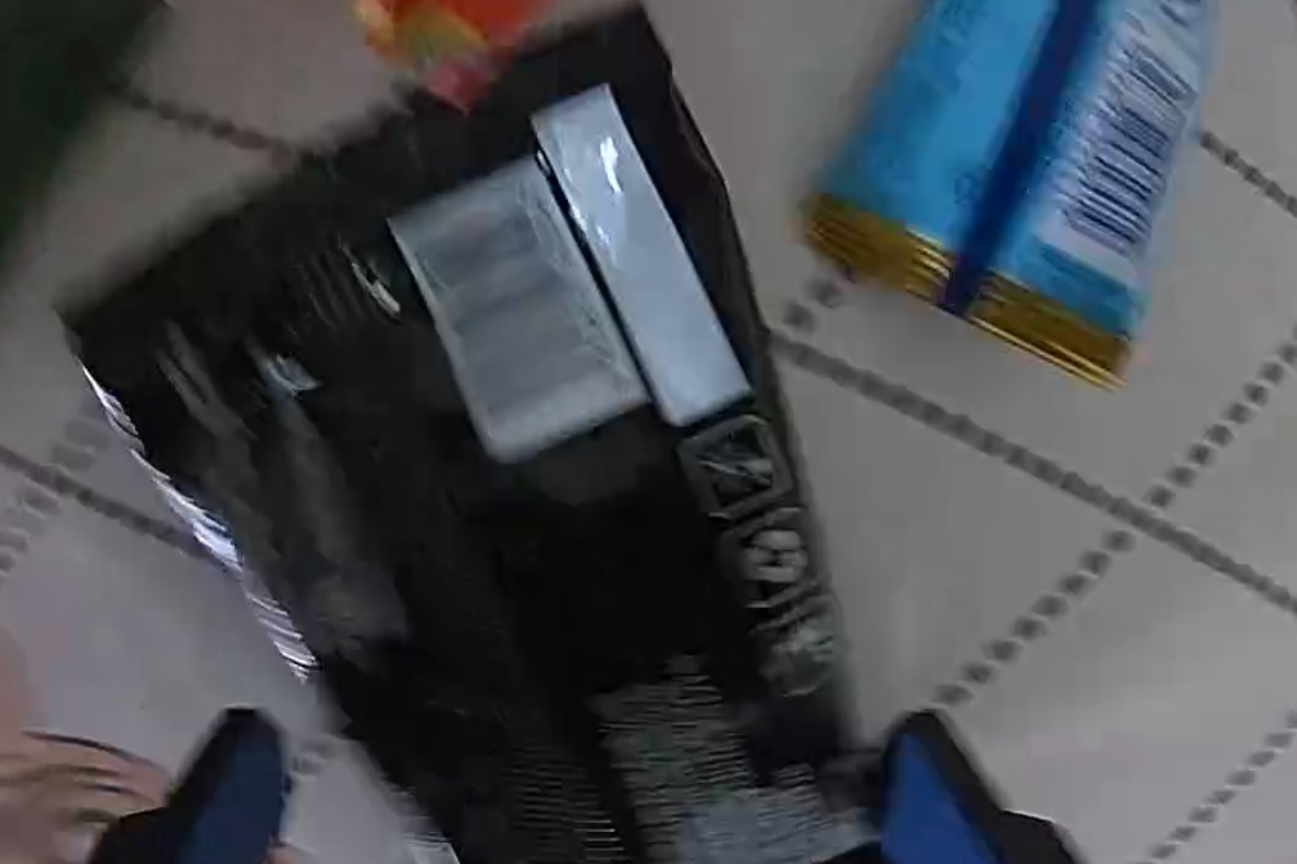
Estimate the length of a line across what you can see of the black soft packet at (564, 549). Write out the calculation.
Real span ≈ 6.5 cm
Opposite edges: (311, 666), (792, 445)
Apparent span = √((792 - 311)² + (666 - 445)²) = 529 px
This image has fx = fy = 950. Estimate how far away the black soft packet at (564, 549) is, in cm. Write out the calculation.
Depth = focal length × real span / apparent span = 950 × 6.5 / 529 = 11.7 cm
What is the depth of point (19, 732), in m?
0.139
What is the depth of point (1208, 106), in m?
0.116
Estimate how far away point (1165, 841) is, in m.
0.141
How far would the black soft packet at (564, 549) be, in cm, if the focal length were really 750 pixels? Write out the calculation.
Depth = focal length × real span / apparent span = 750 × 6.5 / 529 = 9.2 cm
